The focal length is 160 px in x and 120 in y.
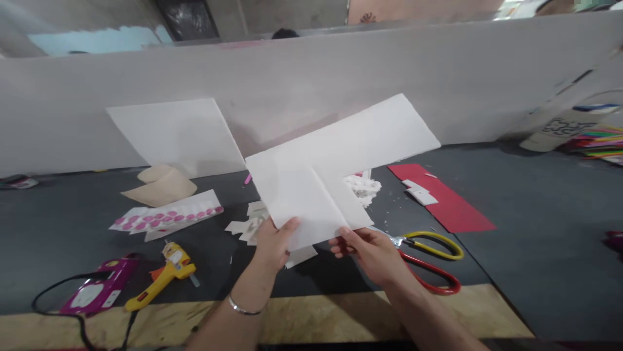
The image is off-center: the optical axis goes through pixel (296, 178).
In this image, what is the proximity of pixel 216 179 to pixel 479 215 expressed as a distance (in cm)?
75.0

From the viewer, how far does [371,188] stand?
420mm

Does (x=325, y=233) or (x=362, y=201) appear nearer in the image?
(x=325, y=233)

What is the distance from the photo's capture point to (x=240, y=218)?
0.407 m

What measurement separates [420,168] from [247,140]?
0.581 metres

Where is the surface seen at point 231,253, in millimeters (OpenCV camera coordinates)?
(-141, 215, 340)

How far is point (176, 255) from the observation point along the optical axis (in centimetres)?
32.8

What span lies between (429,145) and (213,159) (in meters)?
0.565

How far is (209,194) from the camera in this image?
0.487m

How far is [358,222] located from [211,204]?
1.275ft

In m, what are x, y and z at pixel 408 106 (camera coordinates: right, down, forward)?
(0.198, -0.168, 0.280)

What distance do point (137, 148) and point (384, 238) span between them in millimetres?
703

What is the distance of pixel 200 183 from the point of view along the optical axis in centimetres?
54.5

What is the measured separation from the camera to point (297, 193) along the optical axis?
0.277 m

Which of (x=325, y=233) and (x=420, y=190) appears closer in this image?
(x=325, y=233)

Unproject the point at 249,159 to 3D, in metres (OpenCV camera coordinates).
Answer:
(-0.093, -0.045, 0.308)

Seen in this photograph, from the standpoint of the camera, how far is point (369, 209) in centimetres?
40.6

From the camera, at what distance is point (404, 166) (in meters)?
0.533

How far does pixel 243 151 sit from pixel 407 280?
1.844 ft

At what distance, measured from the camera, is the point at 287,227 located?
0.257 meters
